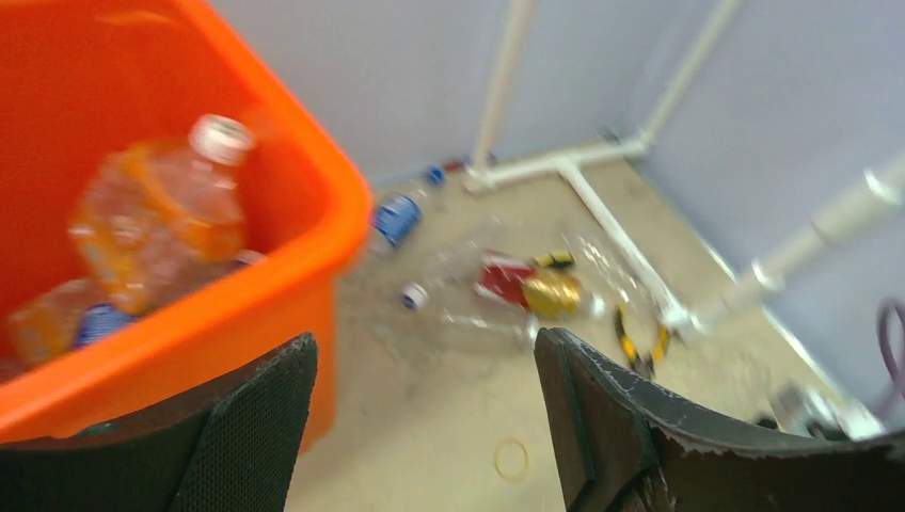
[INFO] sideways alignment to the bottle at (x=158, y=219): 8.8 in left
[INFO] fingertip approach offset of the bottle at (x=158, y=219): 6.9 in
